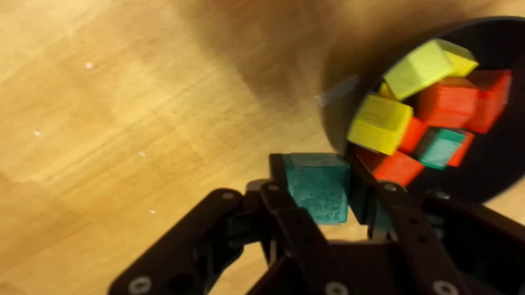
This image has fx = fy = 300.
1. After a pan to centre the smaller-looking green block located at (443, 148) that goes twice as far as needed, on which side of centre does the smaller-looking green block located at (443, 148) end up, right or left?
left
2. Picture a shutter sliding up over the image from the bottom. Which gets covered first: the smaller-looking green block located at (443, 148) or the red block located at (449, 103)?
the smaller-looking green block
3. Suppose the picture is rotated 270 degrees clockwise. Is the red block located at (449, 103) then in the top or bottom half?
top
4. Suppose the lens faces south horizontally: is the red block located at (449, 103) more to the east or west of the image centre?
west
